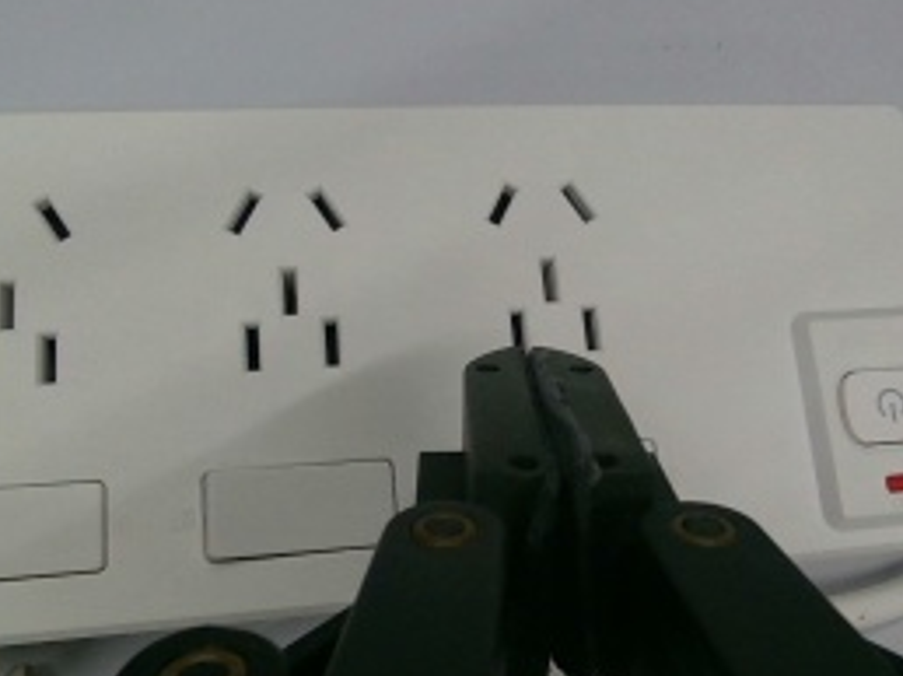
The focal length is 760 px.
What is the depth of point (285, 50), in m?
0.156
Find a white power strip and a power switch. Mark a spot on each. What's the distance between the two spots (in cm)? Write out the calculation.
White power strip: at (113, 327), depth ≈ 11.9 cm
Power switch: at (890, 411), depth ≈ 12.9 cm
Difference in the image plane ≈ 12.9 cm
Depth difference = 12.9 − 11.9 = 1.0 cm
Straight-line distance = √(difference in the image plane² + depth difference²) = √(12.9² + 1.0²) = 12.9 cm
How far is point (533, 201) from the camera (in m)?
0.131
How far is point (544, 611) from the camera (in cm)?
8.1
